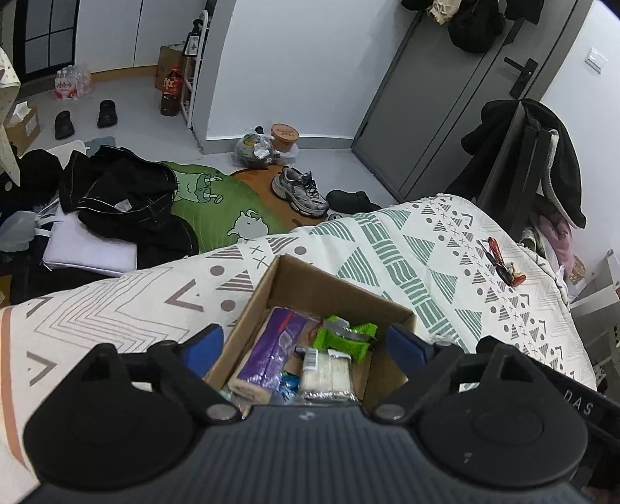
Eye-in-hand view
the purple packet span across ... 0.035 m
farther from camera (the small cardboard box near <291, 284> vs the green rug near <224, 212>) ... the green rug
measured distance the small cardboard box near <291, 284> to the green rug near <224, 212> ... 0.817 m
